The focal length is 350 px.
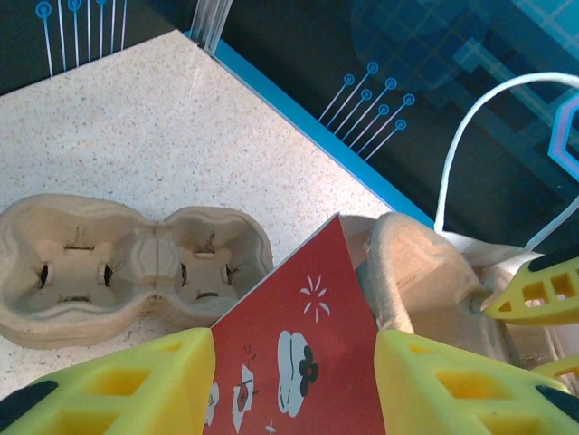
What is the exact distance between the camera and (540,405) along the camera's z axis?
5.7 centimetres

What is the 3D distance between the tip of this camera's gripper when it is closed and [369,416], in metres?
0.050

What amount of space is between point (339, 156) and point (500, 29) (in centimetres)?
28.1

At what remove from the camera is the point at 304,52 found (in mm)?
573

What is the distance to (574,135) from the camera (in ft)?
1.513

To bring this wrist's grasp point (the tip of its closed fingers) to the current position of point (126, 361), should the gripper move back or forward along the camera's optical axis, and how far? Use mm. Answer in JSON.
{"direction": "back", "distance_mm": 21}

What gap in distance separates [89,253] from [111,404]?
0.897ft

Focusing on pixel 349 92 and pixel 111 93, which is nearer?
pixel 111 93

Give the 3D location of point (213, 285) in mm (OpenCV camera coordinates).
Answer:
(-73, 65, 339)

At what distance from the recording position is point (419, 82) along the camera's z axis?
51.6 centimetres

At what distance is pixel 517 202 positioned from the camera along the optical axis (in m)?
0.551

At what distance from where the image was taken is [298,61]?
588mm

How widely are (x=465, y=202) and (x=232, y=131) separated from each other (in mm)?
401

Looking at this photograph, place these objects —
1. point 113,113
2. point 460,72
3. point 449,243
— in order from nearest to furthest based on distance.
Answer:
point 449,243
point 113,113
point 460,72

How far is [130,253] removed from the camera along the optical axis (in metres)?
0.277

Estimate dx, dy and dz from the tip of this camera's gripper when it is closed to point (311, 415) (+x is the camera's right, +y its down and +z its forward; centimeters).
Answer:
(0.8, 4.7, 5.1)

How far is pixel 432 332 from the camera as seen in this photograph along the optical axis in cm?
17.7

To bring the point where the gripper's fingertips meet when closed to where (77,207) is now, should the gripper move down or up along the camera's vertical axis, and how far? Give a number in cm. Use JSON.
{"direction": "up", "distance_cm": 4.2}

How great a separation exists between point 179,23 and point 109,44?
0.141 meters

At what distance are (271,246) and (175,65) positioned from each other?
317mm

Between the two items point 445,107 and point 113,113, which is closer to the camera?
point 113,113

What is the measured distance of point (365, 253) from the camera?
0.426 feet

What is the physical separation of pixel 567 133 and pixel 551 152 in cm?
3.1

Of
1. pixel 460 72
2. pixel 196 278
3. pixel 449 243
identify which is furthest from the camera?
pixel 460 72

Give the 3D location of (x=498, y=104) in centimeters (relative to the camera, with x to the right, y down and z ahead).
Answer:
(29.0, -15.5, 48.2)

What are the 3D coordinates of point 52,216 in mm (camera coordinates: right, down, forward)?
(-181, -1, 267)

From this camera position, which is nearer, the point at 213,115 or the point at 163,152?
the point at 163,152
